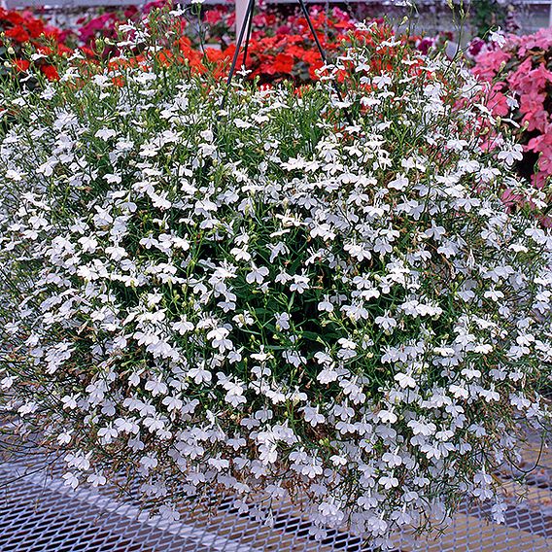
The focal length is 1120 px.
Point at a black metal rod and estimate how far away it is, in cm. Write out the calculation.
Pixel: (247, 38)
Edges: (244, 66), (252, 10)
Span in pixels = √((252 - 244)² + (66 - 10)²) = 57 px
Real span ≈ 6.5 cm
Depth = focal length × real span / span in pixels = 1120 × 6.5 / 57 = 127.7 cm
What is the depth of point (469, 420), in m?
1.119
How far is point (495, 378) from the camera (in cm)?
110.2
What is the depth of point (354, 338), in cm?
105.5
